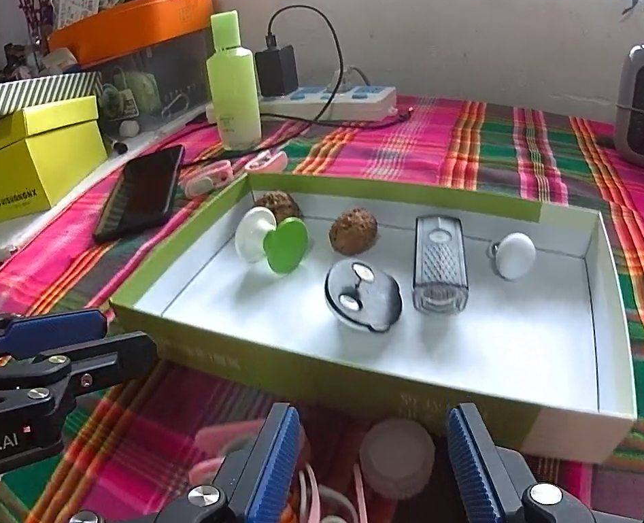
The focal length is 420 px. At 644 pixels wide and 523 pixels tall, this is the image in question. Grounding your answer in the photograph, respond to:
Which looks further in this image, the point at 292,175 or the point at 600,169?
the point at 600,169

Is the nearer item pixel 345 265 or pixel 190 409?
pixel 190 409

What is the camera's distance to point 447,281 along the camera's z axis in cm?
19.2

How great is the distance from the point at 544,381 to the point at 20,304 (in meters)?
0.371

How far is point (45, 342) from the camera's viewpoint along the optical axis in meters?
0.162

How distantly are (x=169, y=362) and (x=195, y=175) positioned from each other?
0.676 ft

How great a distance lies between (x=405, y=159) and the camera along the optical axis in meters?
0.356

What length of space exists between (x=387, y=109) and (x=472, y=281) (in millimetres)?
325

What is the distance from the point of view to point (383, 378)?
5.56 inches

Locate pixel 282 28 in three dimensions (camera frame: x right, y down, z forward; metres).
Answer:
(-0.076, -0.395, 0.629)

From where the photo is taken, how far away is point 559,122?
1.457ft

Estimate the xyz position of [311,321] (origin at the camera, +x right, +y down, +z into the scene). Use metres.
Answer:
(-0.006, 0.031, 0.216)

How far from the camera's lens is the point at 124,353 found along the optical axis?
14.9 cm

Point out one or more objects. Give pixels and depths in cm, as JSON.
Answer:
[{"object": "white ribbed cap", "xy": [397, 456], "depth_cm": 13.4}]

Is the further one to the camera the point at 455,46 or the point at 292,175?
the point at 455,46

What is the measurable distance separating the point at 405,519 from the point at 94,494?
0.453ft

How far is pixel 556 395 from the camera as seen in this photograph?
15.6 cm

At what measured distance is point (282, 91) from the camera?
517 millimetres
